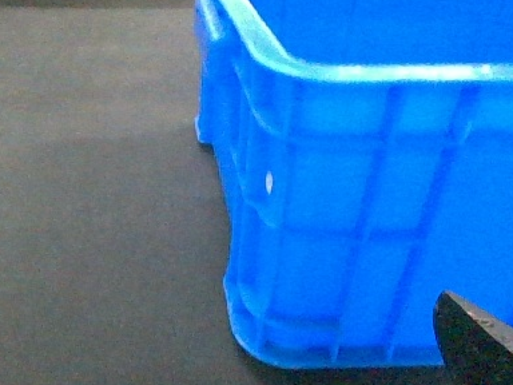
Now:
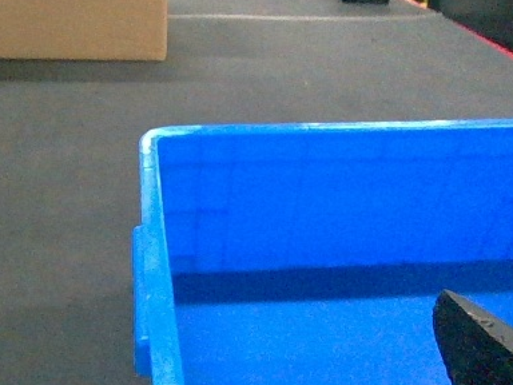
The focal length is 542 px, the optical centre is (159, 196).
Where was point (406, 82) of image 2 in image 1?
hidden
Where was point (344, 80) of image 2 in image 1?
hidden
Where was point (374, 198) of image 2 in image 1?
[425, 29]
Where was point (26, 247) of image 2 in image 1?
[75, 104]
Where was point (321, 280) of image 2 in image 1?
hidden
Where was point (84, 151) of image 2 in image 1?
[127, 49]
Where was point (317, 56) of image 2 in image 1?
out of view
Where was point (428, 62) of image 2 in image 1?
out of view
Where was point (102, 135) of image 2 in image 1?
[144, 39]
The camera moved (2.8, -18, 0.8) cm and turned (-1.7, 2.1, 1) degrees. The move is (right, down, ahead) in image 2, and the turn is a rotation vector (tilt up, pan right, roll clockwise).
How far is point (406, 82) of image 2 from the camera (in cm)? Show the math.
Same point in image 1: hidden, so can't triangulate
Depth: about 104.2 cm
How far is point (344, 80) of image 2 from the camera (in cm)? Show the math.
Same point in image 1: hidden, so can't triangulate
Depth: about 104.5 cm
